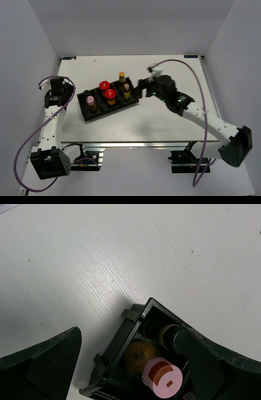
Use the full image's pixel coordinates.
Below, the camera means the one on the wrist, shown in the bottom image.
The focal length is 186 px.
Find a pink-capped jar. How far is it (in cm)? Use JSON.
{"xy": [162, 377], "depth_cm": 24.4}
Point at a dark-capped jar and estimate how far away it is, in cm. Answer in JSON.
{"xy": [168, 332], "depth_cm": 26.3}
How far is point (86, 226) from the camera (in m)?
0.30
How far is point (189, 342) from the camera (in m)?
0.13
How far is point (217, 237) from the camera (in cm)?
39.3
